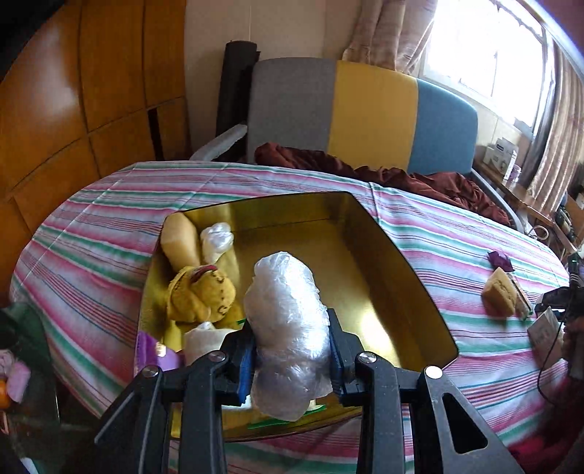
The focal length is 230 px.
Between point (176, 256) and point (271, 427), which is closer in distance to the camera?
point (271, 427)

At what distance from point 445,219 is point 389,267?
0.28m

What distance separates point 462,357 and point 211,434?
0.928 ft

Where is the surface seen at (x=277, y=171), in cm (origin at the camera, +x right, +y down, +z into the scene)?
(-2.8, -19.1, 48.9)

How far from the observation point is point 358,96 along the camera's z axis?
75.7 cm

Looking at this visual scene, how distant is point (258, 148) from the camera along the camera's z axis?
562mm

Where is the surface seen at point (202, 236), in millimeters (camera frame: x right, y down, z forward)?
(-113, -24, 274)

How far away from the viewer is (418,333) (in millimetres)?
206

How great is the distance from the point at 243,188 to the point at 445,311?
413mm

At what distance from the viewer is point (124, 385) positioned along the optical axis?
15.5 cm

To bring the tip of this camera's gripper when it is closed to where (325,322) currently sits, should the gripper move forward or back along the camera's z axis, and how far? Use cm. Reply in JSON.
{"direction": "back", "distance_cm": 3.1}

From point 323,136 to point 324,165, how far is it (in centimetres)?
42.2

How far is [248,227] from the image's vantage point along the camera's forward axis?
0.33 metres

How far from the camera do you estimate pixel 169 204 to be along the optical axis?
1.284 feet

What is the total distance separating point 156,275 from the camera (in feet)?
0.73

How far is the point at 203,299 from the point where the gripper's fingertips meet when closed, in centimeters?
10.8

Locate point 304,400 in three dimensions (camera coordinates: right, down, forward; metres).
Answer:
(0.006, 0.064, 0.083)

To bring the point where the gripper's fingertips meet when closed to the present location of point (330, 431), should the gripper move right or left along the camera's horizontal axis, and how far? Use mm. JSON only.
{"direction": "right", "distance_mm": 35}

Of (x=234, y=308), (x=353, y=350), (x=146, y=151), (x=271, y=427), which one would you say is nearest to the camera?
(x=353, y=350)

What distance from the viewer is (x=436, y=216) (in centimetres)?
40.9

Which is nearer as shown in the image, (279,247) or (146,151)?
(279,247)

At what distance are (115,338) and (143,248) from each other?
0.515 ft

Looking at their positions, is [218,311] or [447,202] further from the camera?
[447,202]

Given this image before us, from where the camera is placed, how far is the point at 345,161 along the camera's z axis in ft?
3.04

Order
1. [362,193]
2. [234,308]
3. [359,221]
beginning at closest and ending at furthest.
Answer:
1. [234,308]
2. [359,221]
3. [362,193]

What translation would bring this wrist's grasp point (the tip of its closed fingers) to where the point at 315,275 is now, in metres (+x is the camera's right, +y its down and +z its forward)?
(0.031, -0.008, 0.146)

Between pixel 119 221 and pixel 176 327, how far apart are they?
0.30 metres
